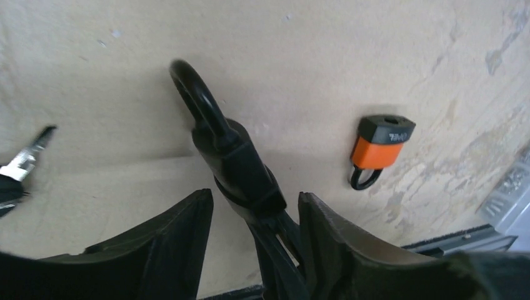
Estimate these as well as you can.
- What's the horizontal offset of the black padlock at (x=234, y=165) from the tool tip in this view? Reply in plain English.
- 0.008 metres left, approximately.
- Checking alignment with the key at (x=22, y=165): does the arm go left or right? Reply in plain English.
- Left, I think.
